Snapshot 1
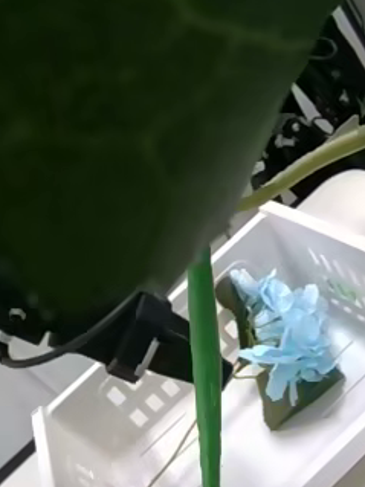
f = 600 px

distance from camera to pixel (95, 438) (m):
0.684
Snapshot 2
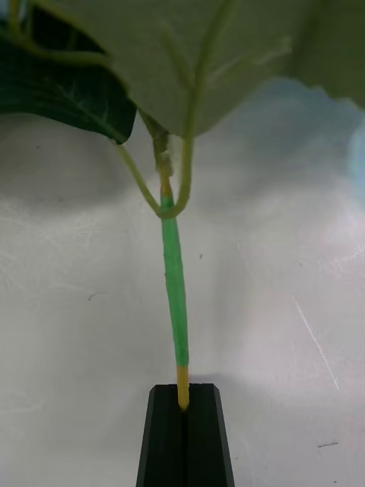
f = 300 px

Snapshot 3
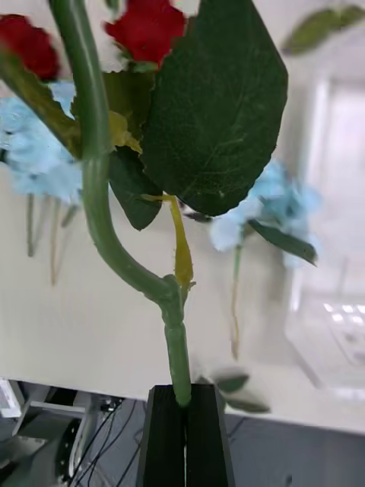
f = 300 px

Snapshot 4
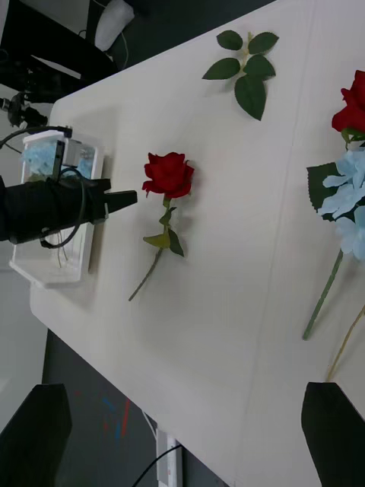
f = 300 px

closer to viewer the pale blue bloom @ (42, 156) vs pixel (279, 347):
pixel (279, 347)
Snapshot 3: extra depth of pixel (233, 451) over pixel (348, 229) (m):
1.132
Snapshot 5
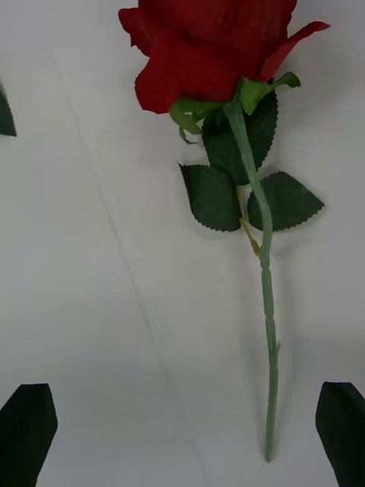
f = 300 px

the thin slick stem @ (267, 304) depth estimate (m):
0.189
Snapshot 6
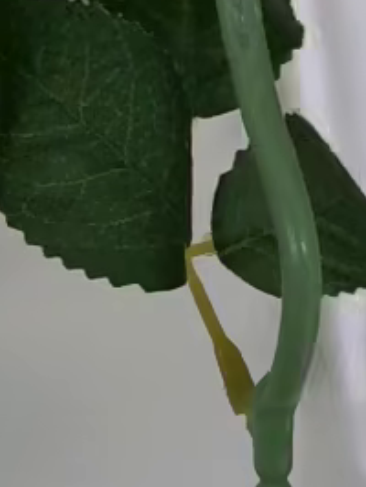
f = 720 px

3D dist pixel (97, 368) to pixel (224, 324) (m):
0.073
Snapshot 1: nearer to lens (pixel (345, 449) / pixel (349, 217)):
pixel (345, 449)
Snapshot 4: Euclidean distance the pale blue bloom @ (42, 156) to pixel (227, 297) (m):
0.525
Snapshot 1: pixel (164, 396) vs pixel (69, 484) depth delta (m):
0.134
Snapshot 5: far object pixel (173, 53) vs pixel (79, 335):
pixel (79, 335)
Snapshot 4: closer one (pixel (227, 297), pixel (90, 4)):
pixel (227, 297)
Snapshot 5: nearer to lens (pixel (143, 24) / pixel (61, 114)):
pixel (143, 24)
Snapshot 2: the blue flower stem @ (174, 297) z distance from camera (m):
0.104
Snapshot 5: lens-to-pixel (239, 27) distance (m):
0.110
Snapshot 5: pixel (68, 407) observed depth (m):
0.286
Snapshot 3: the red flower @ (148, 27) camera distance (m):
0.290
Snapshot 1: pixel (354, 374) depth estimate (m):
0.573
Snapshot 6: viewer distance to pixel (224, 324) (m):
0.386
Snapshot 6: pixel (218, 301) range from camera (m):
0.381
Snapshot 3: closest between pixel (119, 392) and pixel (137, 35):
pixel (137, 35)
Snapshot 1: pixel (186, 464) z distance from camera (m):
0.623
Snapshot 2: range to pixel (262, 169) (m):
0.096
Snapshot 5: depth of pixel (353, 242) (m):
0.167
